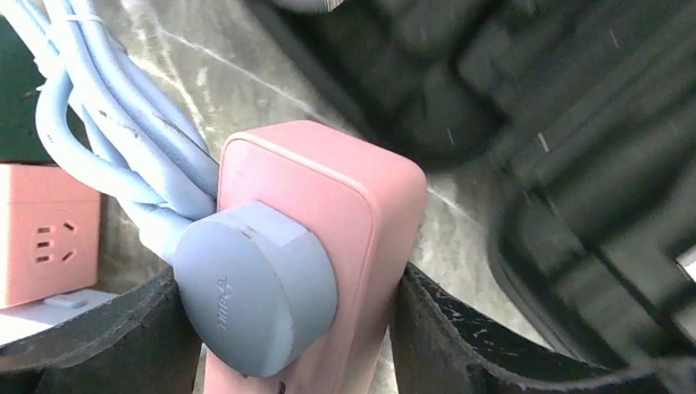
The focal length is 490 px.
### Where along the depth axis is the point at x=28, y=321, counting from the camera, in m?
0.197

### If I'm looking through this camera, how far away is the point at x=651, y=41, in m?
0.168

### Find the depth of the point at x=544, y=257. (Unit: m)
0.184

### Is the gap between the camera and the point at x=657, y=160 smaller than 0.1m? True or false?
False.

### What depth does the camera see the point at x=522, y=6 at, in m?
0.185

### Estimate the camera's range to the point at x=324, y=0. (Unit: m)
0.209

